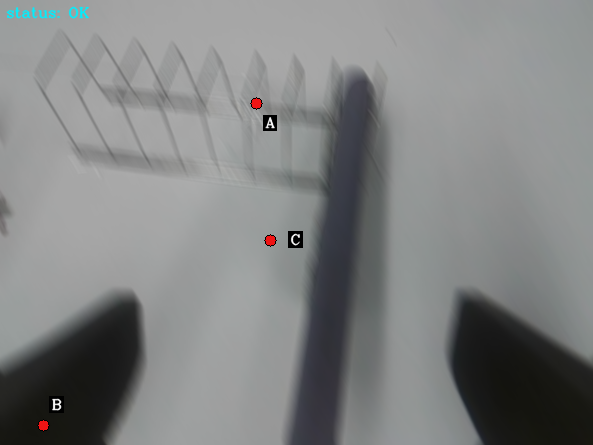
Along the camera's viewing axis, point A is 52.3 centimeters out.
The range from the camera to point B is 7.4 centimeters.
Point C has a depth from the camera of 44.7 centimeters.
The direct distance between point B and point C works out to 37.3 centimeters.
